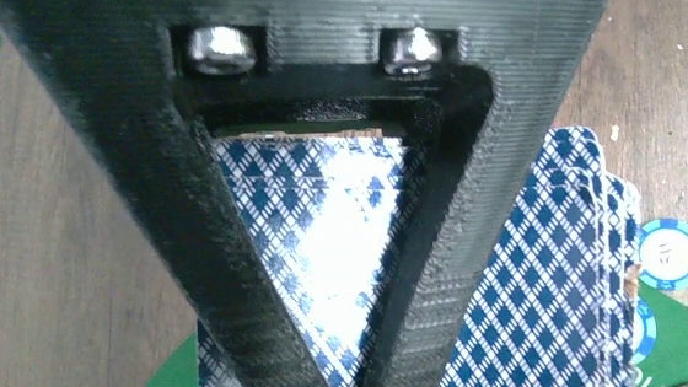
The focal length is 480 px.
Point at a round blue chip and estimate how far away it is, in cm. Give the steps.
Position in the image: (672, 250)
Edge pixels: (673, 219), (673, 289)
Size in the image = 289 - 219 = 70 px
Physical size ≈ 3.9 cm
Distance = focal length * physical size / size in the image = 480 * 3.9 / 70 = 26.7 cm
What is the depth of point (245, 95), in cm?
6.2
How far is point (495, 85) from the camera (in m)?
0.058
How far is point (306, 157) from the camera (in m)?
0.070
